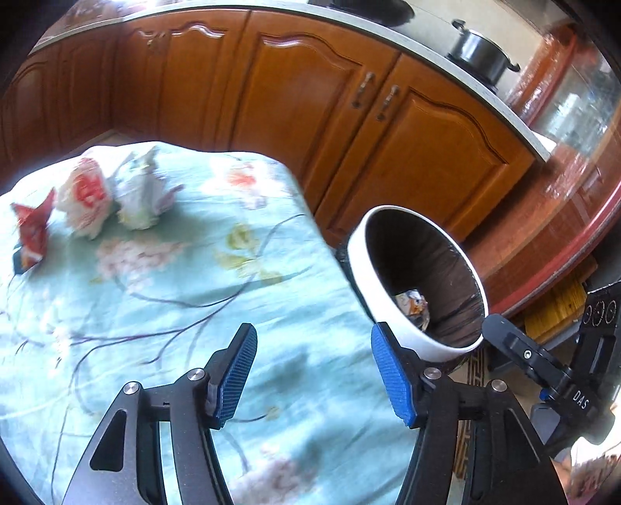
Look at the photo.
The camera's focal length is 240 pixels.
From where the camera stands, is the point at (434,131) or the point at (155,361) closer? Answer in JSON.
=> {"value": "point at (155,361)"}
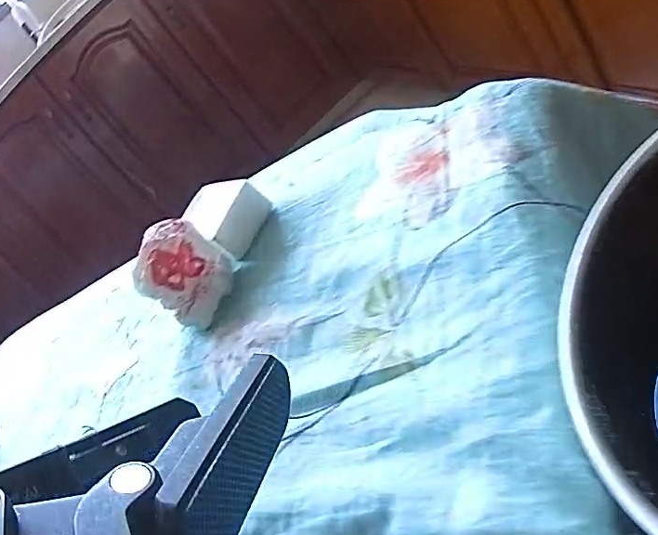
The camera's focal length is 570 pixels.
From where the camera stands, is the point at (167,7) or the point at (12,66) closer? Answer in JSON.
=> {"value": "point at (167,7)"}
